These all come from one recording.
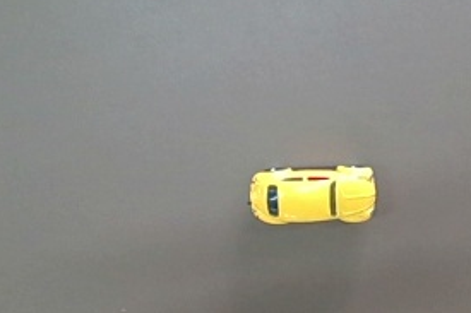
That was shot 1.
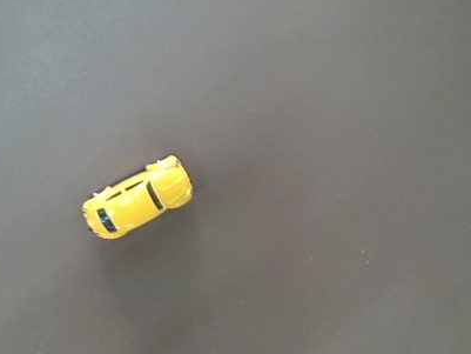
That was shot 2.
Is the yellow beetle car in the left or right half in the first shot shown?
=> right
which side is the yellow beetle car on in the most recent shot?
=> left
